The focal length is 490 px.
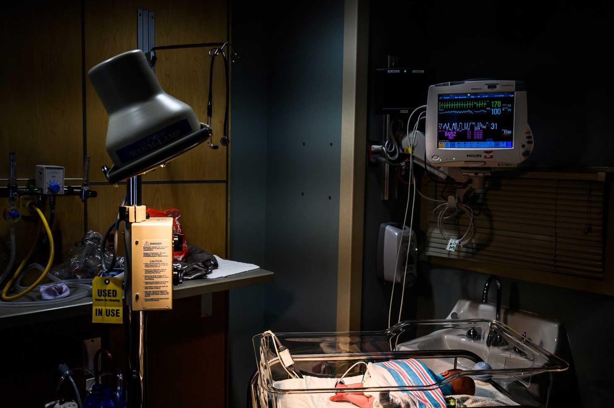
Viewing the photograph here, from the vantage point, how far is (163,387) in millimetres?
2319

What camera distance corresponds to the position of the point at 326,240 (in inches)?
101

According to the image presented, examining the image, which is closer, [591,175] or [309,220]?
[591,175]

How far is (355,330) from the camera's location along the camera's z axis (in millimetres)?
2453

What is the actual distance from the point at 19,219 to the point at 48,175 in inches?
8.5

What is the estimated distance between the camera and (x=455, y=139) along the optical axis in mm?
2114

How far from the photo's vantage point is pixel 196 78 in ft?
8.64

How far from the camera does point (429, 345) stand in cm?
223

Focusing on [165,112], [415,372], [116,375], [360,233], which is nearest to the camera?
[165,112]

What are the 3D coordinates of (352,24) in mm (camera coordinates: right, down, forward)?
(216, -855, 2347)

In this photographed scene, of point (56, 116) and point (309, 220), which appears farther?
point (309, 220)

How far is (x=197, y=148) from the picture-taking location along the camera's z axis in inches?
105

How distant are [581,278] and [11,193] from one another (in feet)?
8.03

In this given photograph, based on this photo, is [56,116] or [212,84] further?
[212,84]

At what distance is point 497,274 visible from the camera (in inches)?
95.9

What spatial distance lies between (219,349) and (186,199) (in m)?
0.81

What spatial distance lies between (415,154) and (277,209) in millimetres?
908

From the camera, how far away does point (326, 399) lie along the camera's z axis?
1534 mm

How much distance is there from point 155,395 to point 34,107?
141 cm

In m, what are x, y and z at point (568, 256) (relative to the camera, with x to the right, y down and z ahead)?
(1.17, 0.23, 2.18)

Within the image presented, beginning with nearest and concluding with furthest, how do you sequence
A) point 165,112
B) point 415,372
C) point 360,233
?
point 165,112, point 415,372, point 360,233

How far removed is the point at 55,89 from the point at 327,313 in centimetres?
168

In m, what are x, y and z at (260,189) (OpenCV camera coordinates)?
(-0.28, -0.09, 2.97)
